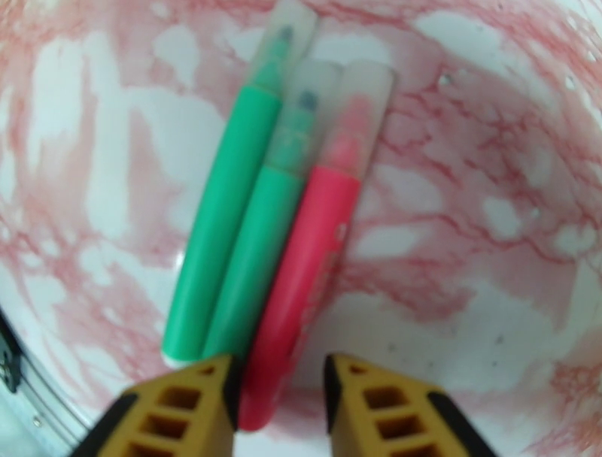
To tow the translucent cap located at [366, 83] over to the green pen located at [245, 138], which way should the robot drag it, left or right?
Left
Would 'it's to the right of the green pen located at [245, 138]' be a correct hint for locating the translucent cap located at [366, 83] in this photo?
Yes
